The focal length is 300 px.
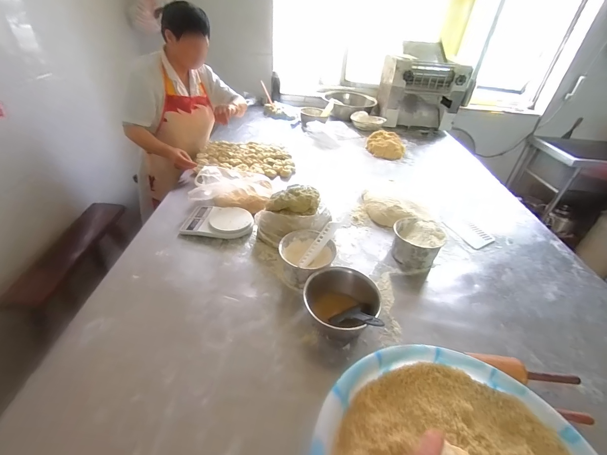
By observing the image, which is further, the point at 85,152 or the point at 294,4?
the point at 294,4

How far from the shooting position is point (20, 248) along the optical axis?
3.630ft

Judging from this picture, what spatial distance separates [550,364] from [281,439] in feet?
2.011

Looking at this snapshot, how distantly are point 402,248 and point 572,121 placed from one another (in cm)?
215.0

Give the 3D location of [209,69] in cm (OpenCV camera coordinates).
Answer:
(-43.5, -72.7, 138.2)

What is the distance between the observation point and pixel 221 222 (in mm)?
952

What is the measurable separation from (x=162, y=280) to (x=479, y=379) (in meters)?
0.738

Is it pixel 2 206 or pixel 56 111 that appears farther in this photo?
pixel 56 111

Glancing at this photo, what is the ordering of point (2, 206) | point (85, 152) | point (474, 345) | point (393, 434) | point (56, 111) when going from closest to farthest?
point (393, 434)
point (474, 345)
point (2, 206)
point (56, 111)
point (85, 152)

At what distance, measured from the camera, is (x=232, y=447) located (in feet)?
1.674

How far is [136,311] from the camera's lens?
2.296ft

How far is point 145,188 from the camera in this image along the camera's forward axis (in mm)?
1408

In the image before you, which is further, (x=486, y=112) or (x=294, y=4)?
(x=486, y=112)

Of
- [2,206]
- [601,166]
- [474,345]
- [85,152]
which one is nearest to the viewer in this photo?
[474,345]

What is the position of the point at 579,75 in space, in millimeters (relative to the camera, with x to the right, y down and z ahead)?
(1734, -960, 1889)

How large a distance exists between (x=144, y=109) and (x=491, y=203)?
156.9 cm

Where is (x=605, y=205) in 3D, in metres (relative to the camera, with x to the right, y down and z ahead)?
(1.886, -0.136, 1.872)

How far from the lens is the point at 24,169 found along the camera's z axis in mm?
1152

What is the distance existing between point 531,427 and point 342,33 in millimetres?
2206

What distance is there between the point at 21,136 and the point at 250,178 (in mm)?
883

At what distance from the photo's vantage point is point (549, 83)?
6.522 ft

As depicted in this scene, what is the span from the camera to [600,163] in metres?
1.780

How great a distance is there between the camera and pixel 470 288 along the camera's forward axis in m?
0.837
